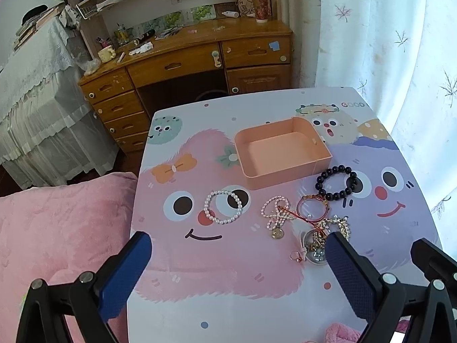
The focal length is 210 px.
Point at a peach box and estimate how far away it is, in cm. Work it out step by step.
Pixel: (282, 151)
Edge pixels: (240, 162), (321, 140)
Apparent size = sqrt((321 - 240)^2 + (162 - 140)^2) = 84 px
Actual size ≈ 18.2 cm
Depth = focal length * actual size / apparent size = 210 * 18.2 / 84 = 45.5 cm
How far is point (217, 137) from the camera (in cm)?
50.4
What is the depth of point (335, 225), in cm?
34.3
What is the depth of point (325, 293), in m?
0.278
